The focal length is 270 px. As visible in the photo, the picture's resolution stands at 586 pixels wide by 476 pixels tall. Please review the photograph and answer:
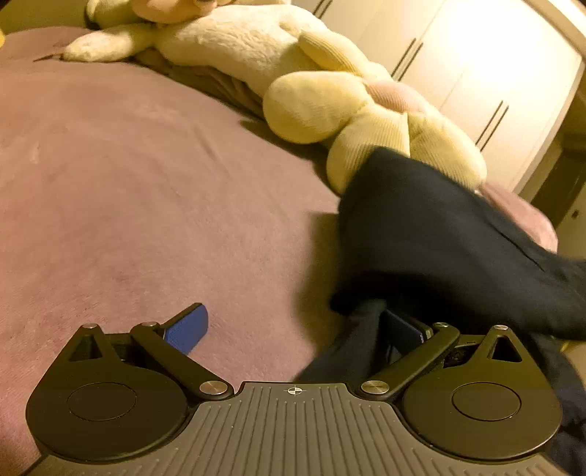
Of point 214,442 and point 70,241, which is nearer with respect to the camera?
point 214,442

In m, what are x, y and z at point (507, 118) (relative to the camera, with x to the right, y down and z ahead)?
(1.603, -0.946, 1.429)

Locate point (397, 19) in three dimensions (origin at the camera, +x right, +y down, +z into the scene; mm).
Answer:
(777, -1703, 1447)

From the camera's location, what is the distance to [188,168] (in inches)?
10.45

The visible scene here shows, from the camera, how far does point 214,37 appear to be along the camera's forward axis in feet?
1.697

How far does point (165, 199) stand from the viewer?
0.685 ft

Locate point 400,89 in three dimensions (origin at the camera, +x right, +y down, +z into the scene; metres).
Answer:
(0.216, -0.315, 0.463)

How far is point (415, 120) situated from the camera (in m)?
0.431

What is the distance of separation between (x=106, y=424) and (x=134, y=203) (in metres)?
0.184

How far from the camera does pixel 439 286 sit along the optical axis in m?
0.152

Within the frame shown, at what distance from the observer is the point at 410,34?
1467 mm

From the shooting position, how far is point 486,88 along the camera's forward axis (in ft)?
4.641

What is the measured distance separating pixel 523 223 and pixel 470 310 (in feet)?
2.473

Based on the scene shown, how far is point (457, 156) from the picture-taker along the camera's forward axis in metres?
0.396

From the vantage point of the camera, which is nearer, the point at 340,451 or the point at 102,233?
the point at 340,451

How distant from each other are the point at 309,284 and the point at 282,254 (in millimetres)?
35

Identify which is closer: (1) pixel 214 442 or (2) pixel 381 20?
(1) pixel 214 442

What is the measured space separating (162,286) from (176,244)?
4.1cm

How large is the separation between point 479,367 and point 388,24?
2317 mm

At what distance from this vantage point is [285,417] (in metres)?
0.052

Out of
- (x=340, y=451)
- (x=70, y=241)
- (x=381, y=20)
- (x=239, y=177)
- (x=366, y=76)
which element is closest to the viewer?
(x=340, y=451)

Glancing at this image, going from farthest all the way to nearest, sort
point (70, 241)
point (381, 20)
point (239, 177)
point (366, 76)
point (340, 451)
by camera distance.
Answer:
1. point (381, 20)
2. point (366, 76)
3. point (239, 177)
4. point (70, 241)
5. point (340, 451)

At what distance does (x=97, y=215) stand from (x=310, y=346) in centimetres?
17.3
